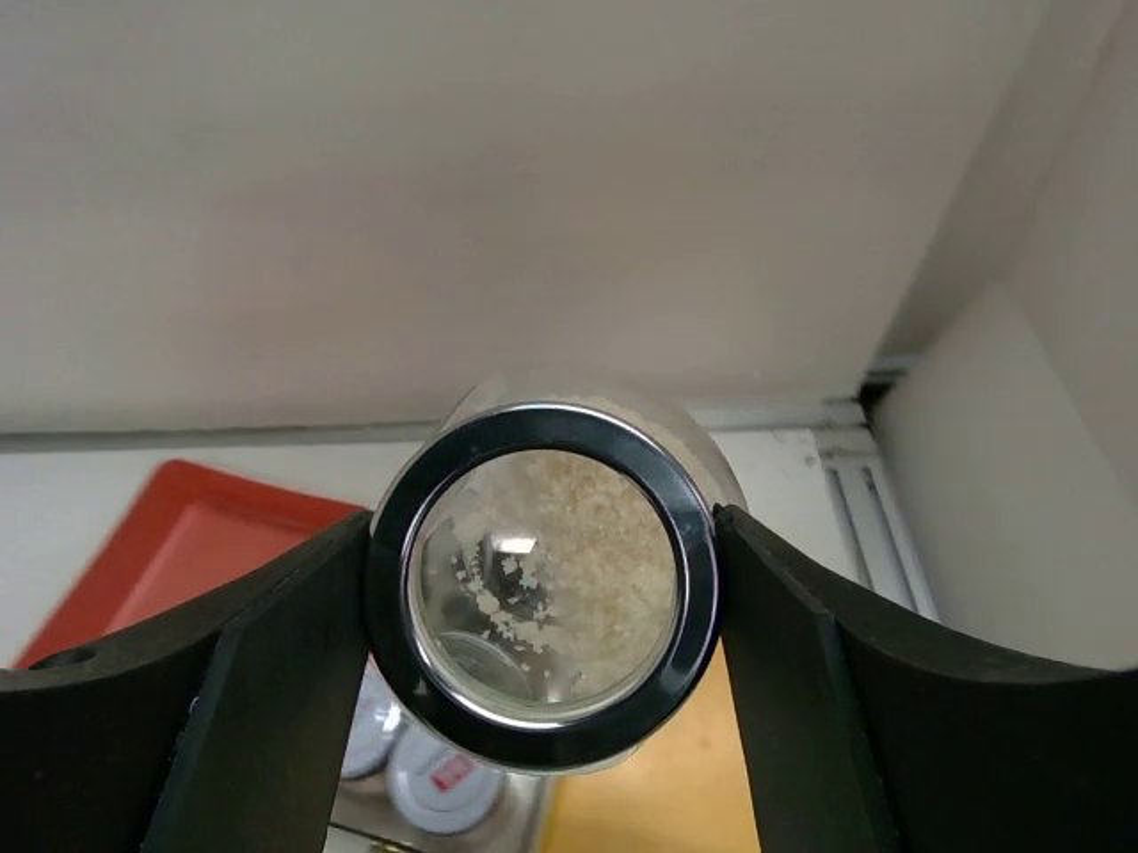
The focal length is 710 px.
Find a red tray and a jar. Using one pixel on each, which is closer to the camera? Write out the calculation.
Red tray: pixel (200, 528), depth: about 55.5 cm
Jar: pixel (543, 578), depth: about 13.7 cm
Comparison: 13.7 < 55.5
Closer to the camera: jar
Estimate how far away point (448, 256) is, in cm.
48.7
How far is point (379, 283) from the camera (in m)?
0.503
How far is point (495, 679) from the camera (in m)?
0.134
